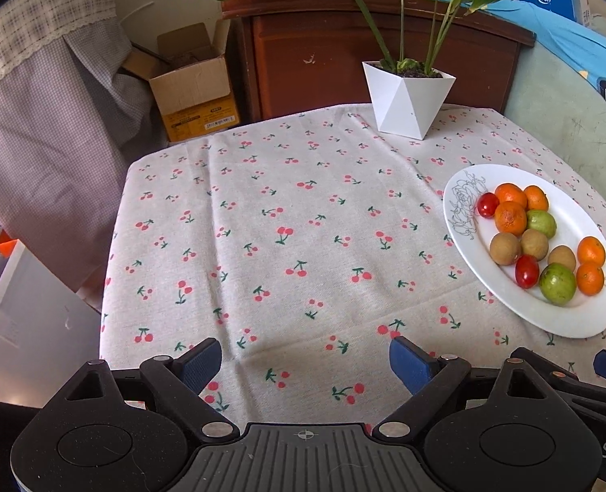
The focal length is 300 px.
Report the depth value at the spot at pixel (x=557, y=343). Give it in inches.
I'd estimate 6.0 inches.
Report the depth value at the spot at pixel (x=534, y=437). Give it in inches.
I'd estimate 1.7 inches.
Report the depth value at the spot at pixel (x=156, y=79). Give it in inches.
I'd estimate 15.1 inches.
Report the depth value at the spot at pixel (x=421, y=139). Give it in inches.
I'd estimate 13.3 inches.
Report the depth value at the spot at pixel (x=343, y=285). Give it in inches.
I'd estimate 7.9 inches.
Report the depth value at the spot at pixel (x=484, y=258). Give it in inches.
I'd estimate 7.8 inches.
